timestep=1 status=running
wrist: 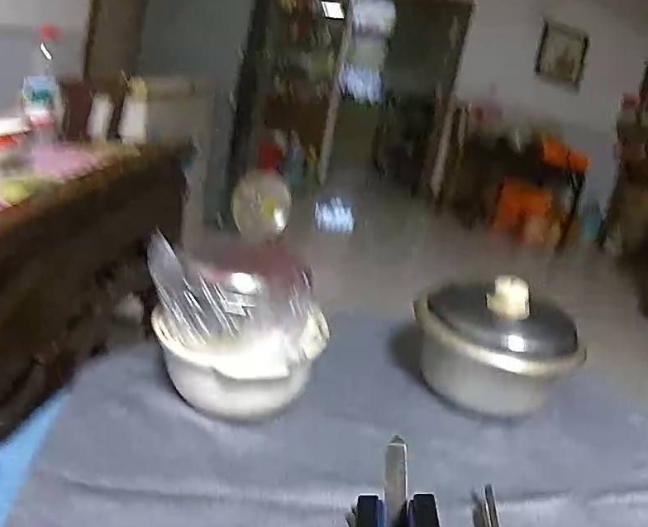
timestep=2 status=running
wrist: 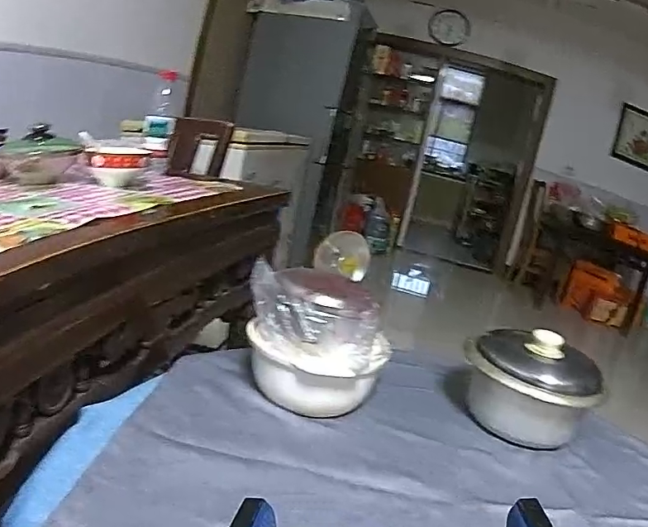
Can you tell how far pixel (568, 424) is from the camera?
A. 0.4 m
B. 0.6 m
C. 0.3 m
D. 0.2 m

B

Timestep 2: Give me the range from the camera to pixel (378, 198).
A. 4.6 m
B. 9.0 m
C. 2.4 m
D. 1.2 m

A

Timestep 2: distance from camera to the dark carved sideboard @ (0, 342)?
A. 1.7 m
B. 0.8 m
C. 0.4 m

C

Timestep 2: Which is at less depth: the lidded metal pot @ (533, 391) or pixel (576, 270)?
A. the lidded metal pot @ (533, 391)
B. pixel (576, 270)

A

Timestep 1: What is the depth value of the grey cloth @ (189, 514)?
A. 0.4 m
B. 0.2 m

A

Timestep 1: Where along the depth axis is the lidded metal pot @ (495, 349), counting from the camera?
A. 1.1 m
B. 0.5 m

B

